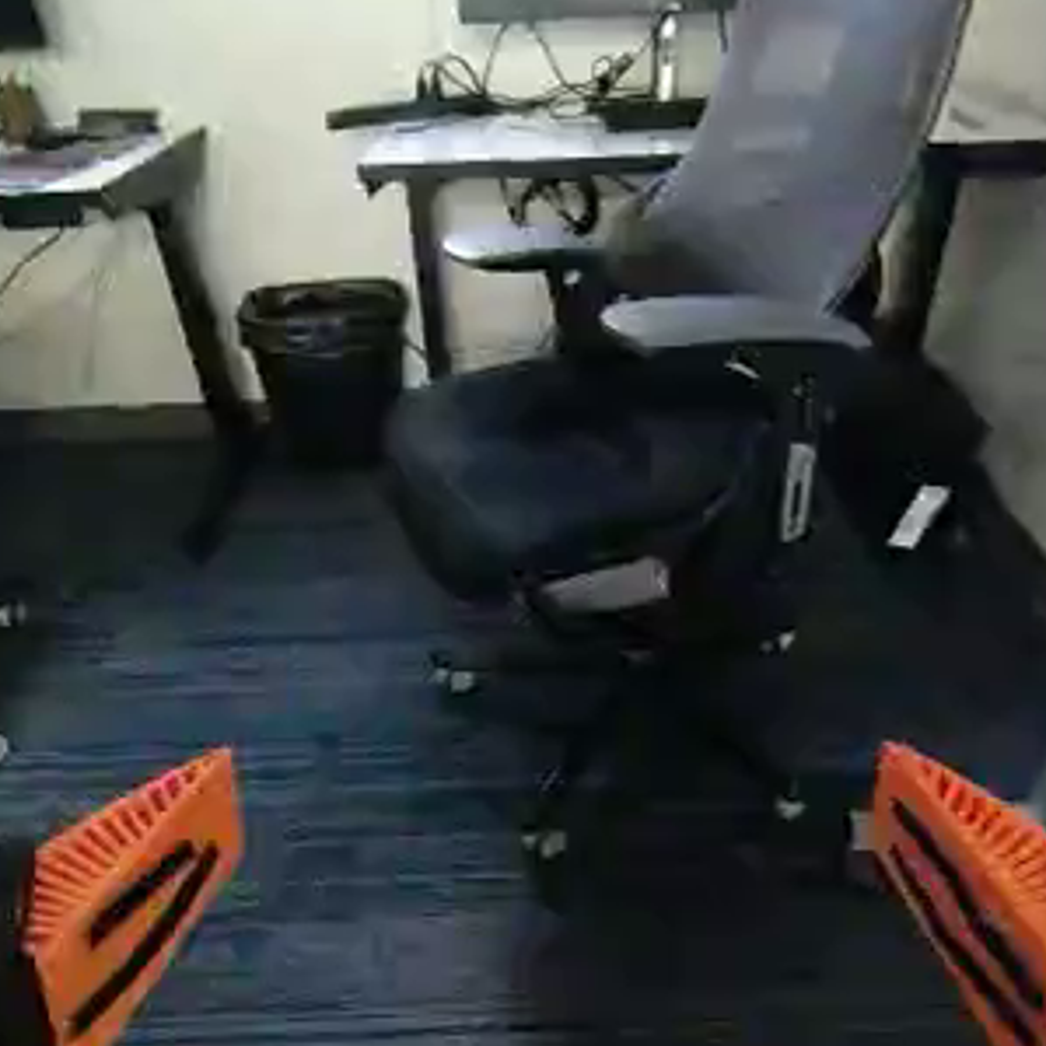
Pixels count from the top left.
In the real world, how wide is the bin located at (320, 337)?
0.33m
